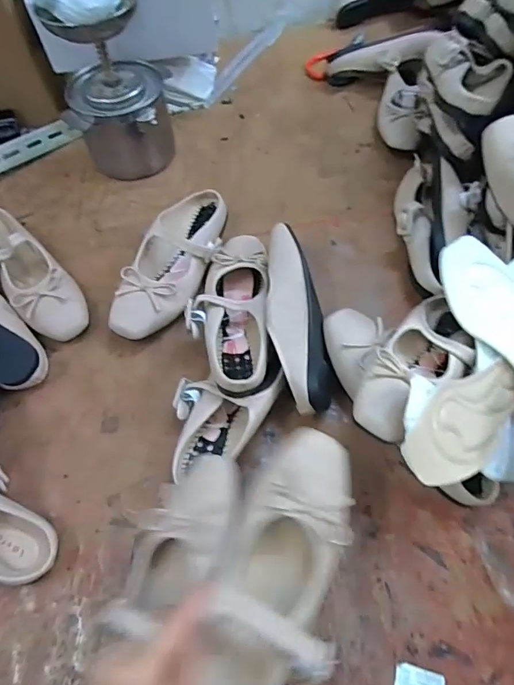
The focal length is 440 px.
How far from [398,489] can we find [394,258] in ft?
1.007

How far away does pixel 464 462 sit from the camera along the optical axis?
37.6cm

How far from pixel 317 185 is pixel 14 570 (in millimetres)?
622

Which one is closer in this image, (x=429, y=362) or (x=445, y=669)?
(x=445, y=669)

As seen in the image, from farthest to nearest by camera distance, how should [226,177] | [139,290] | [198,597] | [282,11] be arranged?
[282,11]
[226,177]
[139,290]
[198,597]

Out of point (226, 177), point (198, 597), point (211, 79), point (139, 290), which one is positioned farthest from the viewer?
point (211, 79)

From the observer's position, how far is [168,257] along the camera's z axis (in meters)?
0.594

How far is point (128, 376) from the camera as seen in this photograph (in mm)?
527

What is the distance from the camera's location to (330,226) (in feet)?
2.073

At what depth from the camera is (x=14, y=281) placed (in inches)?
22.52

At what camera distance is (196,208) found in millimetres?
625

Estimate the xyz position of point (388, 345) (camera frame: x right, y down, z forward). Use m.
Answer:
(0.131, 0.003, 0.441)

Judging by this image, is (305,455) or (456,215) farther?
(456,215)

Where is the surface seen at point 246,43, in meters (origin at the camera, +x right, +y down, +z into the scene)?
(-0.021, -0.594, 0.878)

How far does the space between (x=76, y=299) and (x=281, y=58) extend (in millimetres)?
657

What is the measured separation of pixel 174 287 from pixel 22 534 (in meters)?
0.308

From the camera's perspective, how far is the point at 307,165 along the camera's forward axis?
27.90 inches

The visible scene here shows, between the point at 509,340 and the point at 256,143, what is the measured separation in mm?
510

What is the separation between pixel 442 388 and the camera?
39.6cm

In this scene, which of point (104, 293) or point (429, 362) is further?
point (104, 293)

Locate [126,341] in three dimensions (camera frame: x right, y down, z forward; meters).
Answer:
(-0.162, -0.002, 0.546)

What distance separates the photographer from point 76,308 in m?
0.547

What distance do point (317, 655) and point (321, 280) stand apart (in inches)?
16.02
